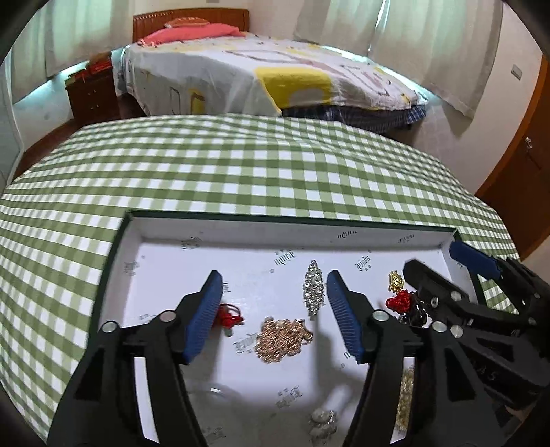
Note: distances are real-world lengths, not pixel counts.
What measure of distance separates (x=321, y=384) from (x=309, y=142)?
0.953 feet

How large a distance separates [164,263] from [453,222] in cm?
37.9

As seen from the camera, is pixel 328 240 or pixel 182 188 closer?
pixel 328 240

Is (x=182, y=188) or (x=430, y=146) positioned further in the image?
(x=430, y=146)

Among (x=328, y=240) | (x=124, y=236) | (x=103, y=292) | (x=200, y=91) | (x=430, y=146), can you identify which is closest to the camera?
(x=103, y=292)

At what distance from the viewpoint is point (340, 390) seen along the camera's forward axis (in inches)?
4.24

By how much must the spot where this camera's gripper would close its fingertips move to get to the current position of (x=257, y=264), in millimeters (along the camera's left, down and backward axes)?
(14, -2, -32)

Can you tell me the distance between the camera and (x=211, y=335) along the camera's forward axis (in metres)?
0.124

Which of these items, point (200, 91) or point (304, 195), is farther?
point (200, 91)

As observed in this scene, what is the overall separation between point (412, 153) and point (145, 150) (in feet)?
1.705

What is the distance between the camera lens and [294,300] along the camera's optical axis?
148 mm

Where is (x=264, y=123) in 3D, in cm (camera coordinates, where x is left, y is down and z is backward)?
(1.8, -16.2, -32.5)

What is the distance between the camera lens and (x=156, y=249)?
15.4cm

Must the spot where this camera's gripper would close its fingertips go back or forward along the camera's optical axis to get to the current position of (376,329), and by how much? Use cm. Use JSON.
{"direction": "back", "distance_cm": 6.3}

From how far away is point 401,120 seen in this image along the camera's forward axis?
95.6 cm

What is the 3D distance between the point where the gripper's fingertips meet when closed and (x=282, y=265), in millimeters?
34

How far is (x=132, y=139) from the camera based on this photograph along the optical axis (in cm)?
24.6

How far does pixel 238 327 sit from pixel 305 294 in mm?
55

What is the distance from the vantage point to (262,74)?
32.7cm

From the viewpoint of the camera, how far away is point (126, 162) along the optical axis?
0.217 meters

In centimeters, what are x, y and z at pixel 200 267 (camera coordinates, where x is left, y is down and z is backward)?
(5.8, 3.5, -15.2)

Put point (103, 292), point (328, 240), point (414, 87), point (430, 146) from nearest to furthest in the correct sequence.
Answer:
1. point (103, 292)
2. point (328, 240)
3. point (414, 87)
4. point (430, 146)

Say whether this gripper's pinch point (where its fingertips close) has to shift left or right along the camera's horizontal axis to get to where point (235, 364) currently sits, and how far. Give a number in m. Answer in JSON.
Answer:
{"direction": "left", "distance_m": 0.026}

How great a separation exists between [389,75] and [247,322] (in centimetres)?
157.5

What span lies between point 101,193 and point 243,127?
0.740 ft

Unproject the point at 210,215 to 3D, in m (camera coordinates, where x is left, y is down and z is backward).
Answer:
(0.046, -0.004, -0.147)

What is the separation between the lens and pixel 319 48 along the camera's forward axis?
1.199m
